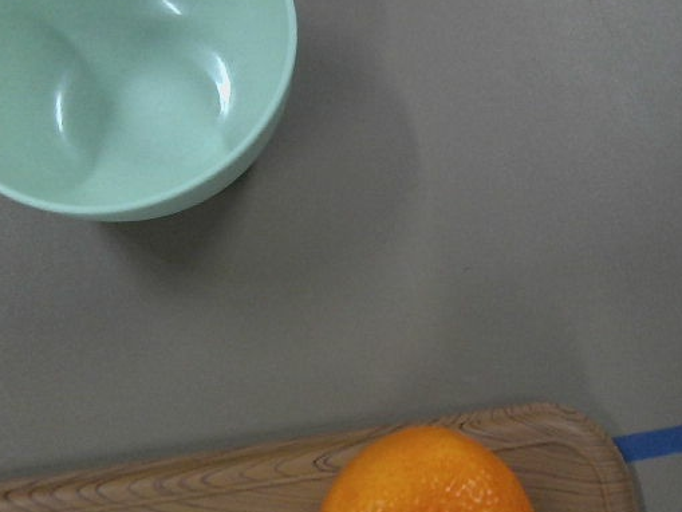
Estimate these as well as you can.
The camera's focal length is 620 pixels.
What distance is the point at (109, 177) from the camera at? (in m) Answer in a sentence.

Seen from the camera, the point at (109, 177) lies at a depth of 0.269 m.

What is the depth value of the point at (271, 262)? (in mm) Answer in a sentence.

Along the camera's viewing axis, the point at (271, 262) is 267 mm out.

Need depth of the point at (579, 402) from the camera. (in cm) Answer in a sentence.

The z-distance from the camera to the point at (579, 402) is 24.6 cm.

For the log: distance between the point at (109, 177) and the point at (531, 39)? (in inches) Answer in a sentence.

The point at (109, 177) and the point at (531, 39) sit about 7.9 in from each other.

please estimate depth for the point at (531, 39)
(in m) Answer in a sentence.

Along the camera's viewing axis, the point at (531, 39) is 0.290 m out.

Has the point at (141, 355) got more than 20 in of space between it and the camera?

no

